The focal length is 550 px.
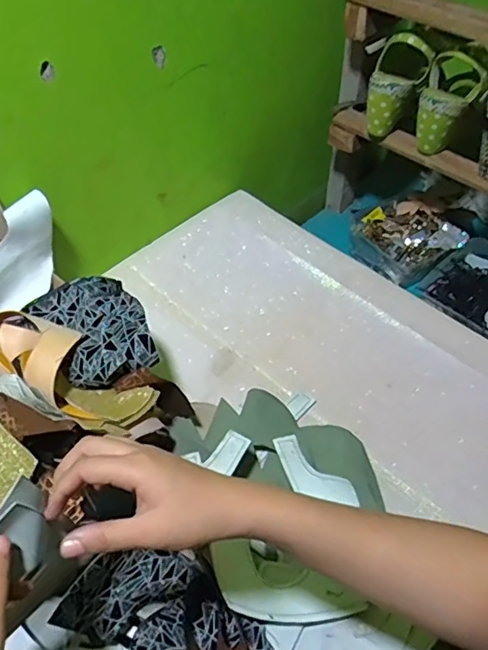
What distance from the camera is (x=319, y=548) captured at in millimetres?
362

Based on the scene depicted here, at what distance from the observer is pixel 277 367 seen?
0.696 metres

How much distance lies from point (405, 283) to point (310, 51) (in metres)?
0.412

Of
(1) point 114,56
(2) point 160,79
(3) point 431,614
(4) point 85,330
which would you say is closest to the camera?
(3) point 431,614

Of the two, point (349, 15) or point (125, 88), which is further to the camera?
point (349, 15)

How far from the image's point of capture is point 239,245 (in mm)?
832

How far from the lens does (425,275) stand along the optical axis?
0.910 metres

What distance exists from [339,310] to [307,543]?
1.405 ft

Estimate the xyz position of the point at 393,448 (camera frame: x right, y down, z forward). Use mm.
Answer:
(171, 141, 627)

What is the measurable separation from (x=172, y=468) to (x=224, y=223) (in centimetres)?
56.4

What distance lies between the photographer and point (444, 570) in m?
0.355

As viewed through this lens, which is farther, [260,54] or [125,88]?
[260,54]

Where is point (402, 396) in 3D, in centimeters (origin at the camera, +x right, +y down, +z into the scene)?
(19.3, 8.7, 66.3)

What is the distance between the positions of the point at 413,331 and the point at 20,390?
1.582 feet

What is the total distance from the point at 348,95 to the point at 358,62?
0.260 feet

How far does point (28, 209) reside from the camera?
59.9cm

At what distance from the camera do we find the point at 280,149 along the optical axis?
96.6 cm

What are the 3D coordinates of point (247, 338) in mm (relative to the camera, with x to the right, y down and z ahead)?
(5, 18, 725)

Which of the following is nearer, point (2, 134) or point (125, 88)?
point (2, 134)

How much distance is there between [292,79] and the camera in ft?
2.904

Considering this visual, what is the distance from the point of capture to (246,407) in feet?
2.036

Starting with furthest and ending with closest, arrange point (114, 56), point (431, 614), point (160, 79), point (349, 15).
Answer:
point (349, 15) → point (160, 79) → point (114, 56) → point (431, 614)

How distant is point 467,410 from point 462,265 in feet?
1.139
